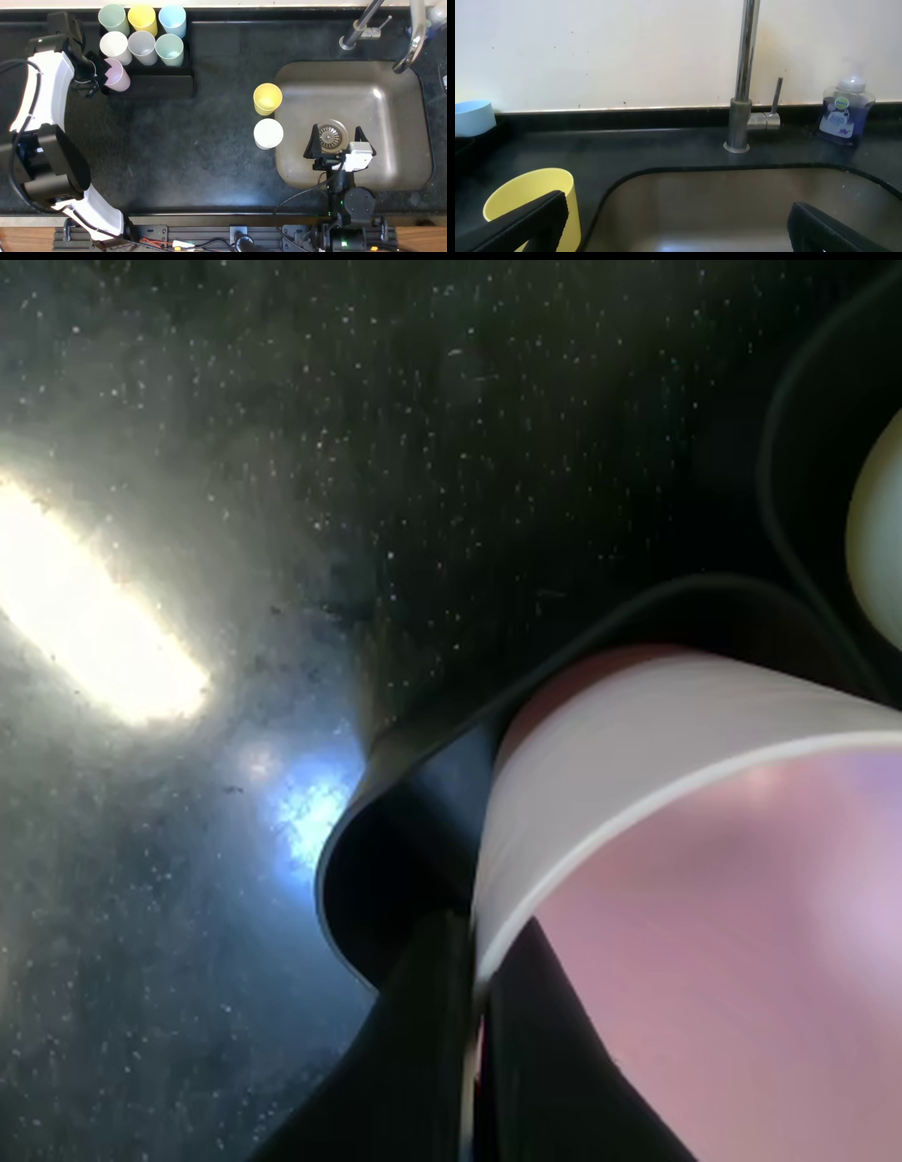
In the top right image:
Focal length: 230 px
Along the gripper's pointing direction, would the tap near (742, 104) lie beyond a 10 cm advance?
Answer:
yep
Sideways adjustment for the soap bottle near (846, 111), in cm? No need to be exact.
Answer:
right by 25 cm
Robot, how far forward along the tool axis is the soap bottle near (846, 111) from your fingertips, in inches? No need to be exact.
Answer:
10 in
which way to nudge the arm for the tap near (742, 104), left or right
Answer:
right
